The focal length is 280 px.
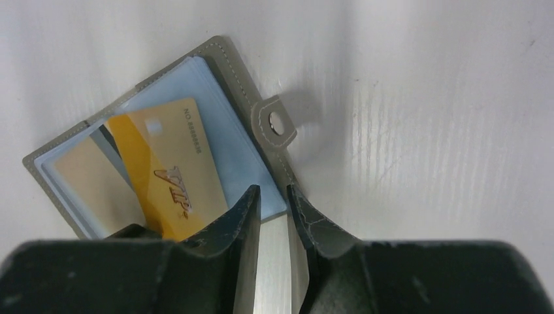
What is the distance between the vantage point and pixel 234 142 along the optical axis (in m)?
0.15

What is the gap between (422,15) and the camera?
133 mm

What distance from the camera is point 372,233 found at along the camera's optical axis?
16.7 centimetres

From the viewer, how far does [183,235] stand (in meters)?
0.18

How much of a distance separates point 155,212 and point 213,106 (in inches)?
3.09

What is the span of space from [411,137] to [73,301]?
0.505 ft

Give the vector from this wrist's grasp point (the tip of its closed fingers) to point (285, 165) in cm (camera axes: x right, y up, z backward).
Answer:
(0.7, 1.3, -1.4)

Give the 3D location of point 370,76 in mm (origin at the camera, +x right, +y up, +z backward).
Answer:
(48, 42, -144)

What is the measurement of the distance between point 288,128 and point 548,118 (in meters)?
0.13

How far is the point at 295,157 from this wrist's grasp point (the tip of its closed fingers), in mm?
25

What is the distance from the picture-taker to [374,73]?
0.14m

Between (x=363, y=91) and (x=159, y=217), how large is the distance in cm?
14.2

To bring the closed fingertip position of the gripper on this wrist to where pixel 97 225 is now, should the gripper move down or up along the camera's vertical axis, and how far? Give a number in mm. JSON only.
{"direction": "down", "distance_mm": 28}

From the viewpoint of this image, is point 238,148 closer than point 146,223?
Yes

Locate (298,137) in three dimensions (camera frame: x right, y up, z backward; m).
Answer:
(0.013, 0.012, -0.159)

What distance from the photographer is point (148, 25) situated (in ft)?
0.51

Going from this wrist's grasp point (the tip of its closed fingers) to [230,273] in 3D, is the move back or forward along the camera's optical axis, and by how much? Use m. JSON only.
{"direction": "back", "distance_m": 0.100}

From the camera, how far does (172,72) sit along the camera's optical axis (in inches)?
5.83

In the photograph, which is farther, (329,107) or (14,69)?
(14,69)

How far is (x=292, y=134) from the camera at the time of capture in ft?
0.52

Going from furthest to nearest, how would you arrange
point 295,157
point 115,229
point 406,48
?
point 115,229 > point 295,157 > point 406,48

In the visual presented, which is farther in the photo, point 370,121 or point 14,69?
point 14,69

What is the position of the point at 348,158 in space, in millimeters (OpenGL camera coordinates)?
(41, 0, -157)

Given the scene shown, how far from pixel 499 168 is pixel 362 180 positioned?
69mm

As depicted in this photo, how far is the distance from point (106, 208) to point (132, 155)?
45 mm

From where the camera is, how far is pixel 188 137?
15.7cm

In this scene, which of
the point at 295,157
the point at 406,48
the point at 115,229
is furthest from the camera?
the point at 115,229
